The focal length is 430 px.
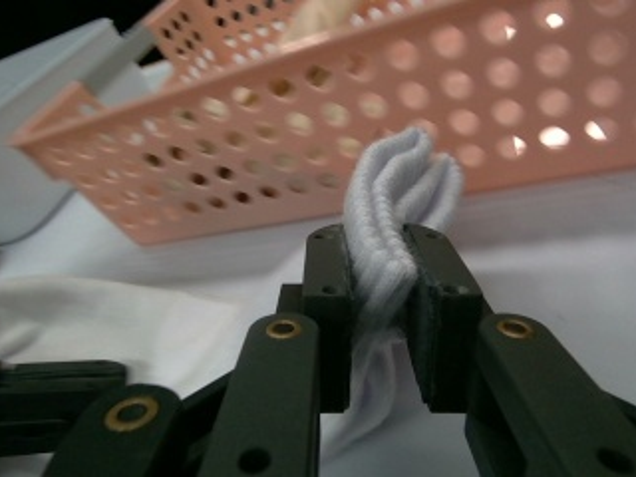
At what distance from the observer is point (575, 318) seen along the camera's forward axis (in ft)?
0.42

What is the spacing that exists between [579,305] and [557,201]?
48 mm

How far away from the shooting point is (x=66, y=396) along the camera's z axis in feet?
0.48

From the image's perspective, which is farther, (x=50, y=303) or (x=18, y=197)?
(x=18, y=197)

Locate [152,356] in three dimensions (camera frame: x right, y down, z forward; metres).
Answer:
(-0.071, 0.051, 0.188)

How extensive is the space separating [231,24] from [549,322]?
32.4cm

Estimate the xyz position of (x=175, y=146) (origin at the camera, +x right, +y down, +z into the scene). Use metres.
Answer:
(-0.061, -0.040, 0.190)

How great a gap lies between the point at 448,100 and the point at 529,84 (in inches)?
1.05

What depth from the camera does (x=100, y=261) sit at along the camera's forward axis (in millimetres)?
267

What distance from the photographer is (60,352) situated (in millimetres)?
206

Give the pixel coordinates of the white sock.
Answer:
[402,203]

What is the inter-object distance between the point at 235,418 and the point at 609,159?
167 millimetres

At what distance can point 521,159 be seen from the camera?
16.4cm

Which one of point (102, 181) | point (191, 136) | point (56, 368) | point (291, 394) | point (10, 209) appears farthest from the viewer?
point (10, 209)

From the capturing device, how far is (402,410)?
0.402ft

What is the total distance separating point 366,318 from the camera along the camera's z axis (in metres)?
0.09

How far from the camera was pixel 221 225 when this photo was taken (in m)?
0.23

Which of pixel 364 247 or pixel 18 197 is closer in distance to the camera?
pixel 364 247
